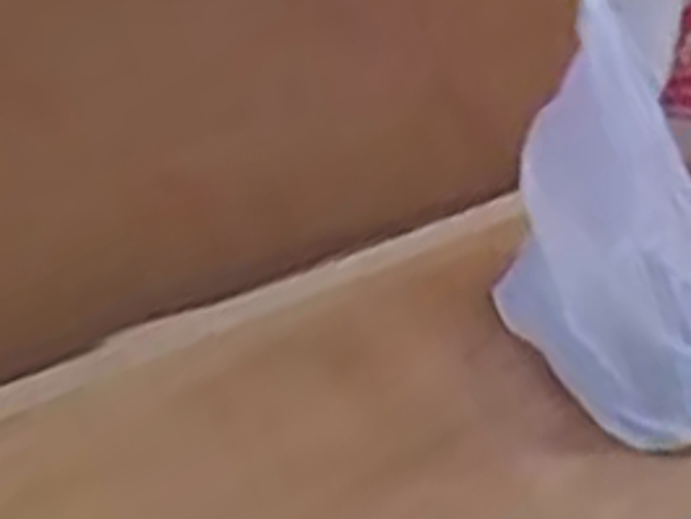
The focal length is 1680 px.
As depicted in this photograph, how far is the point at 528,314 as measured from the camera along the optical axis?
93.2 centimetres

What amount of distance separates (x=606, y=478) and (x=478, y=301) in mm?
169

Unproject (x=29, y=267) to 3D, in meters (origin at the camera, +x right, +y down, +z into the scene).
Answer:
(-0.190, 0.005, 1.032)

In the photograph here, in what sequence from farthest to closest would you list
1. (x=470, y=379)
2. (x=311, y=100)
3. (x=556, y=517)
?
1. (x=311, y=100)
2. (x=470, y=379)
3. (x=556, y=517)

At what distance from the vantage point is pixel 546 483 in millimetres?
839

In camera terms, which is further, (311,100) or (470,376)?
(311,100)

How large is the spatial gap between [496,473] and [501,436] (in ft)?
0.099

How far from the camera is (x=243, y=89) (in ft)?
3.537

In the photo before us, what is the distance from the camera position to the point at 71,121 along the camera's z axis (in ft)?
3.232

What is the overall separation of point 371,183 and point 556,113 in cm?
30.8

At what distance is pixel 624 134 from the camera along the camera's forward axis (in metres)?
0.739

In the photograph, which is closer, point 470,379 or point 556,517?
point 556,517

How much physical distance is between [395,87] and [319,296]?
0.171 metres

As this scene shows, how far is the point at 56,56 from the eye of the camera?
943mm

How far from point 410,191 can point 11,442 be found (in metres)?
0.384

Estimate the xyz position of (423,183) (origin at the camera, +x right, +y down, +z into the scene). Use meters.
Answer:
(0.053, -0.051, 1.136)

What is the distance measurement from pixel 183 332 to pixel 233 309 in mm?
42

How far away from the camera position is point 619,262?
2.736 feet

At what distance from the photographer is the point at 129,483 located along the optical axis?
83.1cm

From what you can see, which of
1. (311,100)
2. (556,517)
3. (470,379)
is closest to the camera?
(556,517)

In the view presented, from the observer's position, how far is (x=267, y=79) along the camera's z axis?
42.47 inches

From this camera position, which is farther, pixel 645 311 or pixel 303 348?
pixel 303 348

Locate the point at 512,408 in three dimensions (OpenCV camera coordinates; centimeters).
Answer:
(8.9, 7.9, 88.9)
